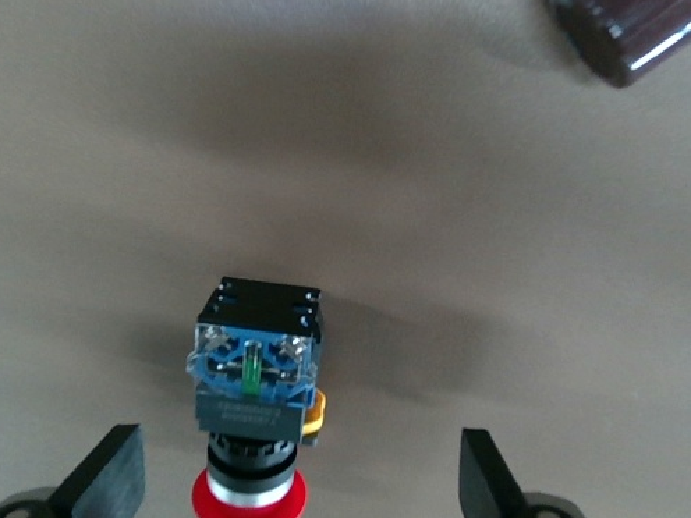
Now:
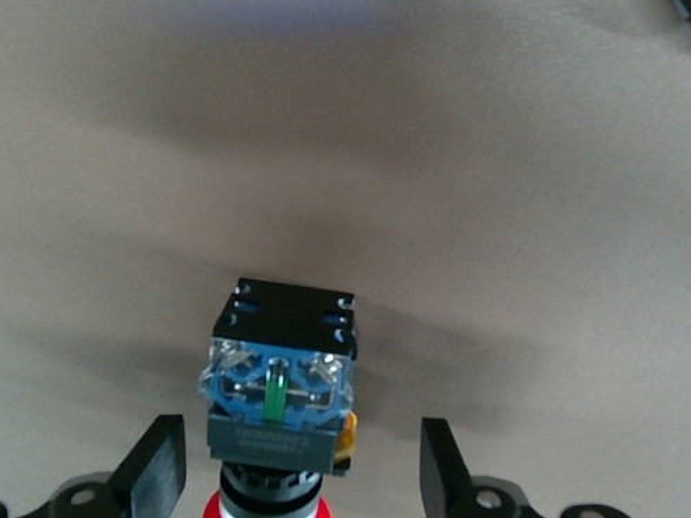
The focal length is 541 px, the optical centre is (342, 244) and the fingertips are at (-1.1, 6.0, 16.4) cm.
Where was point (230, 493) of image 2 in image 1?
[215, 462]
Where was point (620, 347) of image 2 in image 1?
[553, 332]
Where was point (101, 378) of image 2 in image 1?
[105, 351]
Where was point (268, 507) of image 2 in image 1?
[248, 474]
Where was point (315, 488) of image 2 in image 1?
[290, 457]
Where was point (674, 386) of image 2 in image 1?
[603, 367]
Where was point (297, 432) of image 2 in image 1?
[271, 405]
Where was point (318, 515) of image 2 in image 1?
[294, 483]
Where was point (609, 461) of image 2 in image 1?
[554, 436]
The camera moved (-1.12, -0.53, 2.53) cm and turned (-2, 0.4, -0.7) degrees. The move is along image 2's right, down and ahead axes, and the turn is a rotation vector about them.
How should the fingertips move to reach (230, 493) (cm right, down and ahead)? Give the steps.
Same point in image 1: (215, 462)
Lens distortion: small
With the camera's turn undone = (215, 462) rotated by (2, -0.4, 0.7) degrees = (210, 439)
Parallax in y = 439 - 493 = -54 px
Pixels from centre = 439 - 244 = 195 px
Depth = (focal length * move down - pixels from centre * move ahead) / parallax = (541 * (-0.53) - 195 * 2.53) / (-54) = (-286.73 - 493.35) / (-54) = -780.08 / (-54) = 14.4 cm
Right of the camera = (x - centre x) * depth / focal length = (230 - 342) * 14.4 / 541 = -3.0 cm
Down from the camera = (y - centre y) * depth / focal length = (493 - 244) * 14.4 / 541 = 6.6 cm
Offset = (right, down, depth) - fingertips = (-3.0, 6.6, 14.4) - (-1.1, 6.0, 16.4) = (-1.9, 0.6, -2.0) cm
Would closing now pinch that exact spot? yes
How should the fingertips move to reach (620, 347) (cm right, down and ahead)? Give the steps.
Same point in image 1: (553, 332)
Lens distortion: small
With the camera's turn undone = (553, 332) rotated by (2, -0.4, 0.7) degrees = (547, 315)
Parallax in x = 547 - 620 = -73 px
Pixels from centre = 547 - 342 = 205 px
Depth = (focal length * move right - pixels from centre * move ahead) / parallax = (541 * (-1.12) - 205 * 2.53) / (-73) = (-605.92 - 518.65) / (-73) = -1124.57 / (-73) = 15.4 cm
Right of the camera = (x - centre x) * depth / focal length = (620 - 342) * 15.4 / 541 = 7.9 cm
Down from the camera = (y - centre y) * depth / focal length = (347 - 244) * 15.4 / 541 = 2.9 cm
Offset = (right, down, depth) - fingertips = (7.9, 2.9, 15.4) - (-1.1, 6.0, 16.4) = (9.0, -3.1, -1.0) cm
Would closing now pinch that exact spot? no
